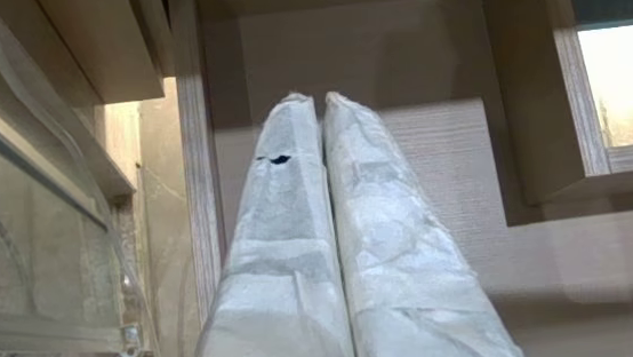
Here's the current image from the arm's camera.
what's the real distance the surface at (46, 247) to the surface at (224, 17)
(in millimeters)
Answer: 240
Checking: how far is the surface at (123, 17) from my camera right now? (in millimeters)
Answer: 506
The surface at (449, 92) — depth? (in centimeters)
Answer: 63.2
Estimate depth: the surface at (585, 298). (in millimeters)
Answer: 604
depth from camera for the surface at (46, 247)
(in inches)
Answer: 21.4
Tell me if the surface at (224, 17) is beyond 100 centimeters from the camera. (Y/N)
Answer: N
